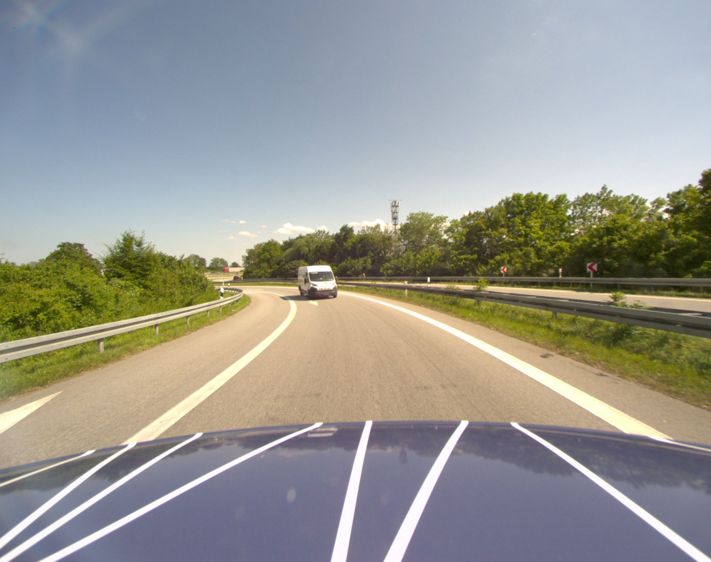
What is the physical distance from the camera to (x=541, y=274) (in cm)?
2041

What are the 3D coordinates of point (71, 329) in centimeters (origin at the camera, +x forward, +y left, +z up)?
(961, 908, -154)

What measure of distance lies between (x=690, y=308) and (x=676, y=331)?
8.56 meters

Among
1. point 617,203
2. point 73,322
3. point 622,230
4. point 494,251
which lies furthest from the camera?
point 494,251

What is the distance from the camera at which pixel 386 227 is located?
5907 cm

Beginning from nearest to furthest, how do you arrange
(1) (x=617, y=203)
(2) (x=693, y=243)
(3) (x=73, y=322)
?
(3) (x=73, y=322) < (2) (x=693, y=243) < (1) (x=617, y=203)

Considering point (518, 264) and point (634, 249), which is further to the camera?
point (518, 264)

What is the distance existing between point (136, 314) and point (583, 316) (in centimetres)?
1466

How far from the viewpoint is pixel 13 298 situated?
8.93 meters

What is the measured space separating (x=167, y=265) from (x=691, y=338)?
28920 mm

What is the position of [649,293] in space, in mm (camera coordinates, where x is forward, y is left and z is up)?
(12636, -13932, -588)

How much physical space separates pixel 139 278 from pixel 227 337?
10308 millimetres

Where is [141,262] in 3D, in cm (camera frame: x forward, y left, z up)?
(1560, 1124, 100)

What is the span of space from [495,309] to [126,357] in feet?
34.5

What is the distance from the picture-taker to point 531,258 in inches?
872

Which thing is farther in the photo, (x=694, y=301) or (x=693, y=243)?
(x=693, y=243)

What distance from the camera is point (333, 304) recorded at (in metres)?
17.1

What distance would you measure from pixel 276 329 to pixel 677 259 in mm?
19435

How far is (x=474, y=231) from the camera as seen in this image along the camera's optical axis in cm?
3197

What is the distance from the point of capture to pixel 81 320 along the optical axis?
10621 mm

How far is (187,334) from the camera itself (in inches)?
377

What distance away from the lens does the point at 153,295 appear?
598 inches

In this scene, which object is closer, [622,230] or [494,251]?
[622,230]
